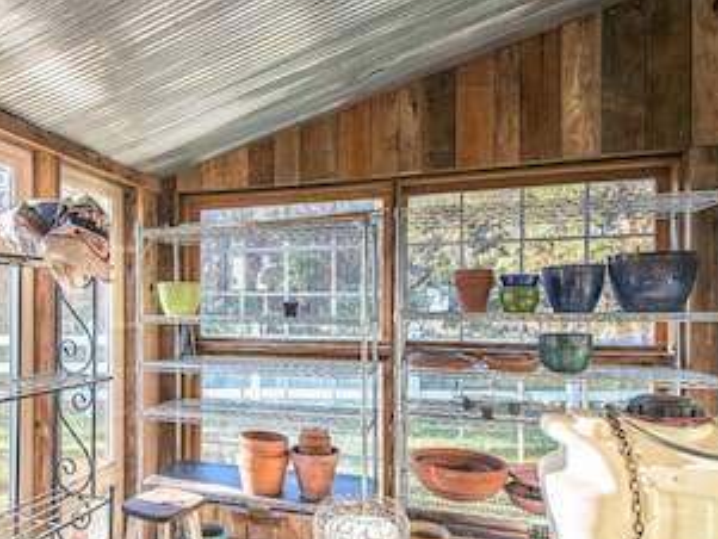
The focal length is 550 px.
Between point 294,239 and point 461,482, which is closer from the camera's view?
point 461,482

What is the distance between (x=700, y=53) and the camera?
102 inches

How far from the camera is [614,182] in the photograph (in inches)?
107

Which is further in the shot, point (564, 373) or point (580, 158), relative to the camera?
point (580, 158)

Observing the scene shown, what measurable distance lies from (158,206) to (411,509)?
81.8 inches

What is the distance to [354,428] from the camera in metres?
2.43

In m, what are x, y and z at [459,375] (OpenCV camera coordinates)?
(0.37, 0.44, 2.32)

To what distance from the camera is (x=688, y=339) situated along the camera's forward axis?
8.30ft

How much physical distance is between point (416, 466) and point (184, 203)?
1.86m

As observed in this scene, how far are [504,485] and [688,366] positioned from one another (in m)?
0.91

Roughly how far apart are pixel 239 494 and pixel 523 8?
2.28 m

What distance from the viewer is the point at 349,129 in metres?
2.85

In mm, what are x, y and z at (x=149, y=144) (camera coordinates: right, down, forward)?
(-1007, -581, 2480)

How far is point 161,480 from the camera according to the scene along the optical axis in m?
2.34

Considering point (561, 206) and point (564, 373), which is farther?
point (561, 206)

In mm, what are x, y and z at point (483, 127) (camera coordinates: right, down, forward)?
(513, -629, 2722)

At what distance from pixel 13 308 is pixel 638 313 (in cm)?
229

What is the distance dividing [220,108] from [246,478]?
1.60 meters

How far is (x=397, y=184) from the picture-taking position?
9.32 ft

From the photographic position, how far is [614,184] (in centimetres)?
272

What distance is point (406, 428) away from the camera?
99.8 inches
